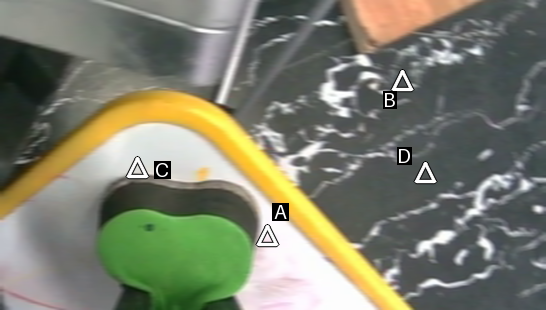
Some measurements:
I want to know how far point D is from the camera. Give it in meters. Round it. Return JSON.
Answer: {"answer_m": 0.38}
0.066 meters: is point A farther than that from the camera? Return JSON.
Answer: {"answer": true}
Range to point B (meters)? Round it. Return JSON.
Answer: {"answer_m": 0.37}
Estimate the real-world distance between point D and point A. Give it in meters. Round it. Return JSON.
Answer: {"answer_m": 0.25}
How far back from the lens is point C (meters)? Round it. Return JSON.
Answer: {"answer_m": 0.13}
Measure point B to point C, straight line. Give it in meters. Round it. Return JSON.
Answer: {"answer_m": 0.27}
